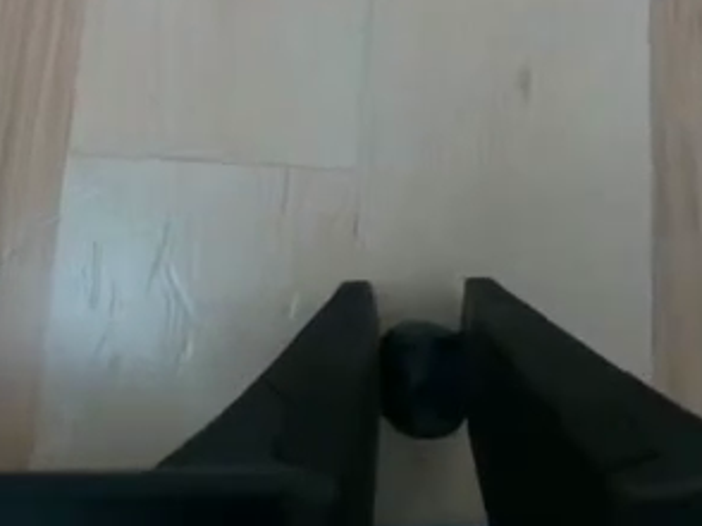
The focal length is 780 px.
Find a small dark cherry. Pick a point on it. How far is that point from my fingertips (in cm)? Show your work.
Where the fingertips would meet: pixel (416, 317), depth: about 11.0 cm
Small dark cherry: pixel (414, 371), depth: about 9.8 cm
Forward = object depth - fingertip depth = 9.8 - 11.0 = -1.2 cm
Right of the fingertips: about -0.1 cm
Down from the fingertips: about 0.5 cm
Total distance = sqrt(forward^2 + right^2 + down^2) = sqrt((-1.2)^2 + (-0.1)^2 + 0.5^2) = 1.3 cm
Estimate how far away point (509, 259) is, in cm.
10.9
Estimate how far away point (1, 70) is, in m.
0.112
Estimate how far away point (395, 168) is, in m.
0.111
